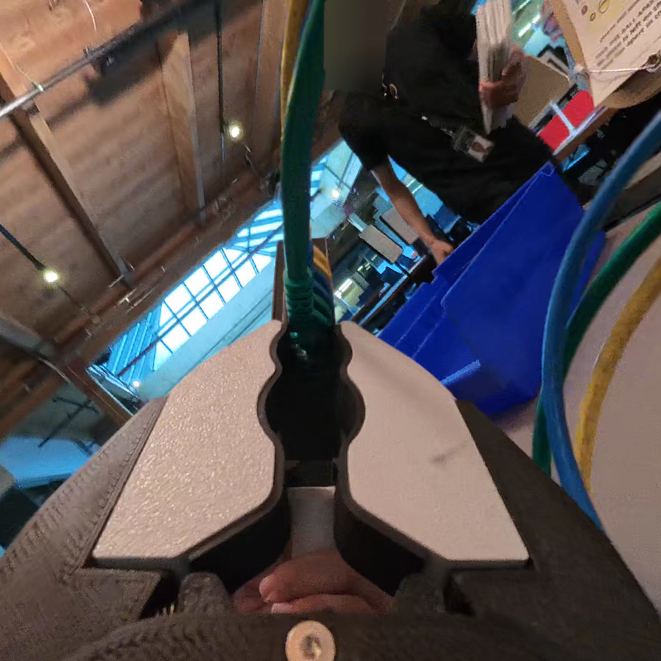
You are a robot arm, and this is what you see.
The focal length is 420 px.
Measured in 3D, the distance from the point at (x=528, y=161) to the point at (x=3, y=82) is 9 ft.
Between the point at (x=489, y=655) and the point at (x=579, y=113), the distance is 8 ft.
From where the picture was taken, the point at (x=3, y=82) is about 8 ft away.
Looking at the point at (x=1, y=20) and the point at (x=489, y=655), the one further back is the point at (x=1, y=20).
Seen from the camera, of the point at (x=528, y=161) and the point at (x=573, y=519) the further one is the point at (x=528, y=161).
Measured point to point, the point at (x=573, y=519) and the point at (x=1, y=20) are 12 ft apart.
